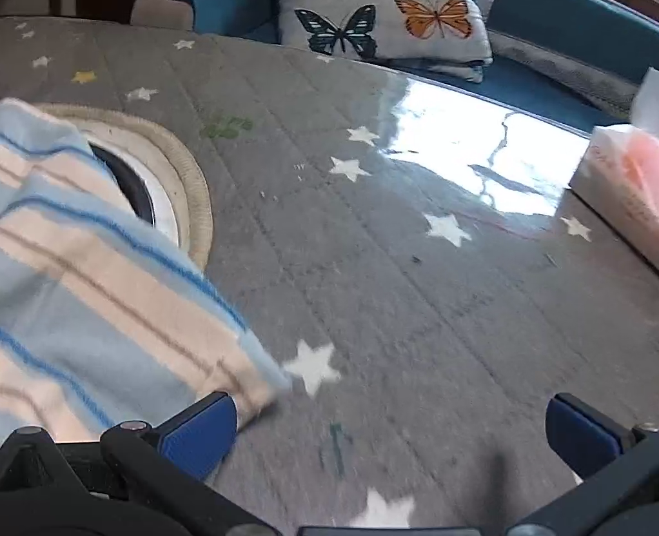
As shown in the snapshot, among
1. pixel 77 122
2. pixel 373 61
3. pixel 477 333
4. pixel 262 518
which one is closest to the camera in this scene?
pixel 262 518

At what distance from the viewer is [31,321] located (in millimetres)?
171

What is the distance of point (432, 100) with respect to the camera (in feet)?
1.263

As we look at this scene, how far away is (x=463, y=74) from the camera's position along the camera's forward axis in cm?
128.9

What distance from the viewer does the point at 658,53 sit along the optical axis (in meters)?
1.268

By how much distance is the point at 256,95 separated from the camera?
352mm

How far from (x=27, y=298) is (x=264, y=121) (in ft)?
0.671

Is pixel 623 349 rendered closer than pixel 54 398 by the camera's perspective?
No

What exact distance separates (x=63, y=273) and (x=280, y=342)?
0.097 m

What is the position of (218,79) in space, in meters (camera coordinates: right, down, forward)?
(-0.094, -0.153, 0.366)

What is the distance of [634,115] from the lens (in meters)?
0.285

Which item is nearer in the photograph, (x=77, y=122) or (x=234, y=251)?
(x=234, y=251)

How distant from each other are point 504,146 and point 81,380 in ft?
1.064

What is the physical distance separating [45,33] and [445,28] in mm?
1101

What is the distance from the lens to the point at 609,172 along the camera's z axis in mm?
282

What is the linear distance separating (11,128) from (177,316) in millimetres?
229

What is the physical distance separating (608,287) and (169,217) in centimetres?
25.1

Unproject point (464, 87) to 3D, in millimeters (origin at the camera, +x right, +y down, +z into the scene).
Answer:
(373, -519, 1263)

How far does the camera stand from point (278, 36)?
4.168 ft

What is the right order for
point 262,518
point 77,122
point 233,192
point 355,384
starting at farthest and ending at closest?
point 77,122, point 233,192, point 355,384, point 262,518

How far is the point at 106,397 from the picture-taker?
0.158 meters

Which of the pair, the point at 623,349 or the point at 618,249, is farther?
the point at 618,249

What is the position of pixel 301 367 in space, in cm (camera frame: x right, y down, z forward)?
(-1.2, 4.0, 19.0)
